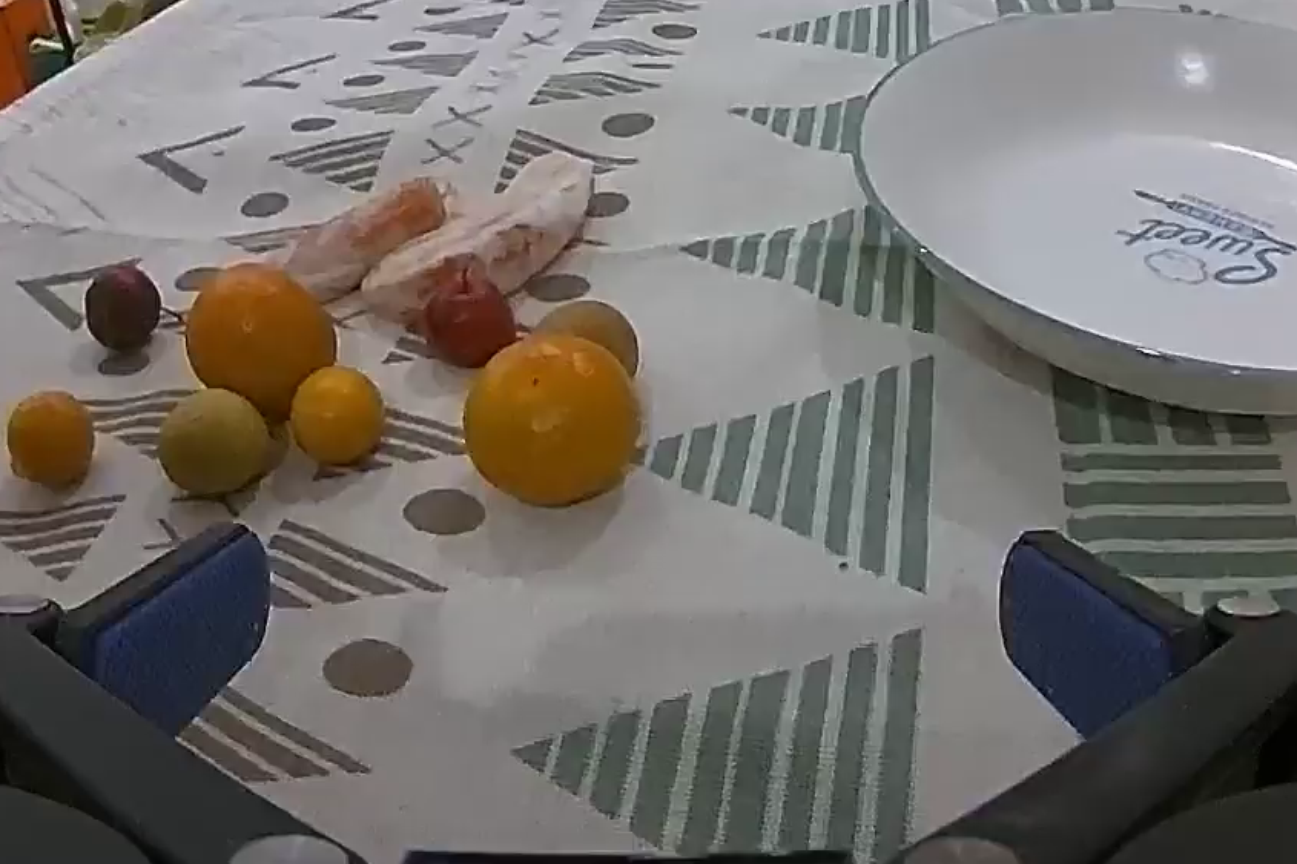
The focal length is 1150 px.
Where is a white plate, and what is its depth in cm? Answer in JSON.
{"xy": [1222, 214], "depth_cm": 31.9}
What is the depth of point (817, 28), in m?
0.47
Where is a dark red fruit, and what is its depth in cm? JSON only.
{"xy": [122, 304], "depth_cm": 32.7}
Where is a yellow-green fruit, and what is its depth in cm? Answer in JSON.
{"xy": [215, 442], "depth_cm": 26.5}
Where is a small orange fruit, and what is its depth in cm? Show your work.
Pixel: (258, 332)
Endpoints: (213, 388), (301, 285)
Span in the image = √((301 - 213)² + (388 - 285)²) = 135 px
True span ≈ 3.5 cm
Depth = focal length · true span / span in the image = 1150 · 3.5 / 135 = 29.8 cm
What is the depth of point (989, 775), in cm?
18.3
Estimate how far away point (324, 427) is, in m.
0.27
